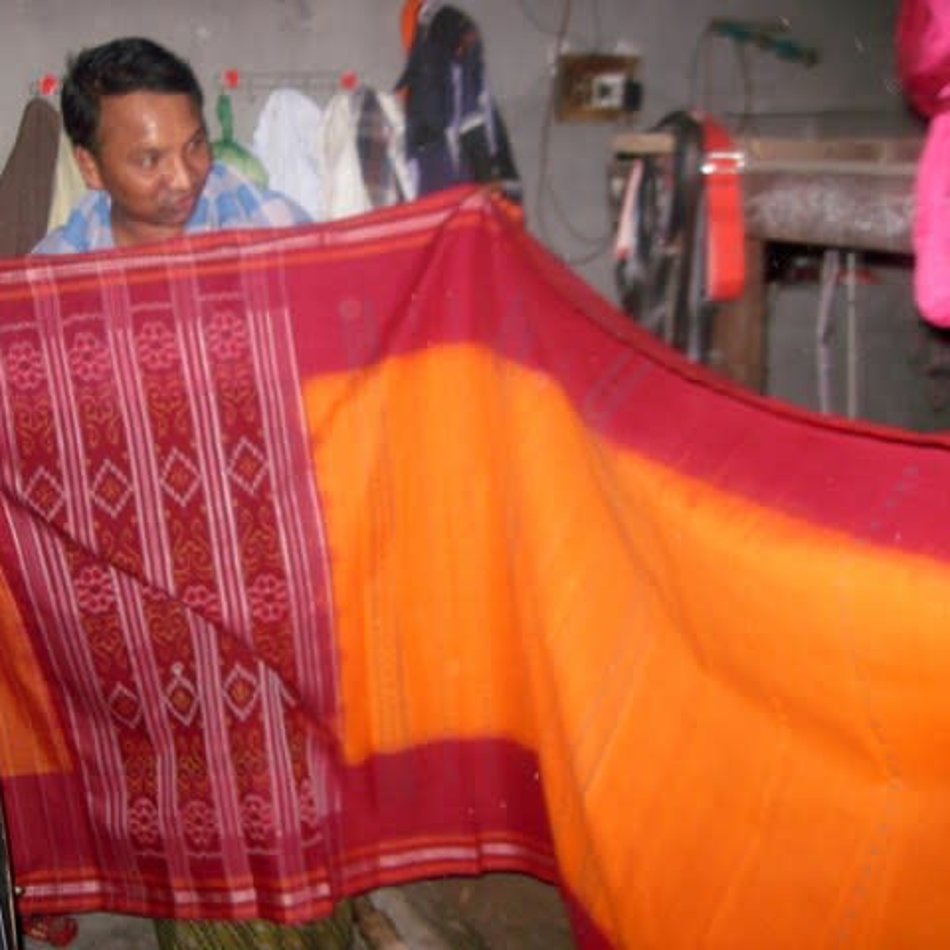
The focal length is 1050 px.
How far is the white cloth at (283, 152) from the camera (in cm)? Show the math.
Endpoints: (299, 90), (298, 205)
Physical size: about 28.4 cm
Size in the image = sqrt((299 - 298)^2 + (205 - 90)^2) = 115 px
Distance = focal length * physical size / size in the image = 1050 * 28.4 / 115 = 259.3 cm
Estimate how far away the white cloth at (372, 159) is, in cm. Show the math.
Endpoints: (361, 83), (361, 213)
Physical size: about 32.4 cm
Size in the image = 213 - 83 = 130 px
Distance = focal length * physical size / size in the image = 1050 * 32.4 / 130 = 261.7 cm
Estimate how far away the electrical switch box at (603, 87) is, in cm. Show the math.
Endpoints: (554, 88), (642, 88)
Physical size: about 23.9 cm
Size in the image = 642 - 554 = 88 px
Distance = focal length * physical size / size in the image = 1050 * 23.9 / 88 = 285.2 cm
